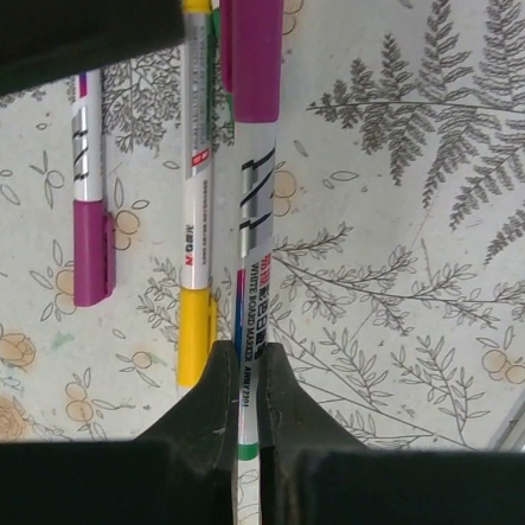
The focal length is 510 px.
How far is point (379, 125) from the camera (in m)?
0.172
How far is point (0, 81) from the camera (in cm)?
6.1
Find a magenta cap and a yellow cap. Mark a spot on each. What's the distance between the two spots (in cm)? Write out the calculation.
Magenta cap: at (94, 222), depth ≈ 18.8 cm
Yellow cap: at (199, 308), depth ≈ 19.4 cm
Offset across the image ≈ 5.0 cm
Depth offset = 19.4 − 18.8 = 0.6 cm
Total distance = √(offset across the image² + depth offset²) = √(5.0² + 0.6²) = 5.0 cm
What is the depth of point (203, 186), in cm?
17.8
